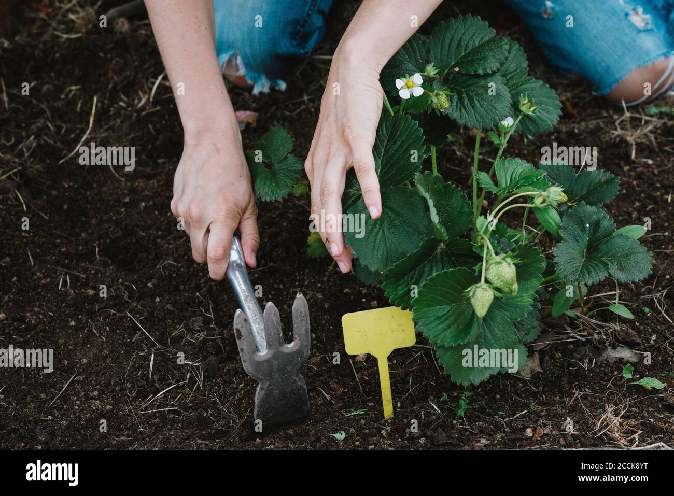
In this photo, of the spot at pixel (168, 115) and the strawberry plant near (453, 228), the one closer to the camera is the strawberry plant near (453, 228).
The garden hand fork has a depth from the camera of 29.7 inches.
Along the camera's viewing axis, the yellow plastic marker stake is 30.3 inches out.
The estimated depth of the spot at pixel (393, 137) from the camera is 30.4 inches.
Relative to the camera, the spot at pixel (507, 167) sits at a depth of 30.2 inches.
